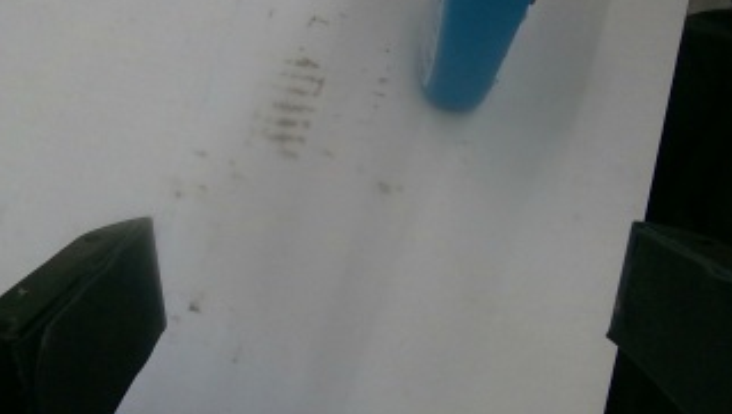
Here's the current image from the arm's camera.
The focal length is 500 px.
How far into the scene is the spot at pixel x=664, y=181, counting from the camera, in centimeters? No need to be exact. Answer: approx. 45 cm
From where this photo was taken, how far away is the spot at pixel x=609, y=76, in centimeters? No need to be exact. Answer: approx. 34 cm
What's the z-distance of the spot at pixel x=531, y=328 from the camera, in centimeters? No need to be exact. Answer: approx. 31 cm
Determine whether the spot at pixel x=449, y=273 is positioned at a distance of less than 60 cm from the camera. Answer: yes
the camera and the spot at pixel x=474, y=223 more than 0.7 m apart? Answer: no
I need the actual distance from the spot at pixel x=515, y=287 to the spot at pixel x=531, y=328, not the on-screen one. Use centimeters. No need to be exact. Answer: approx. 3 cm
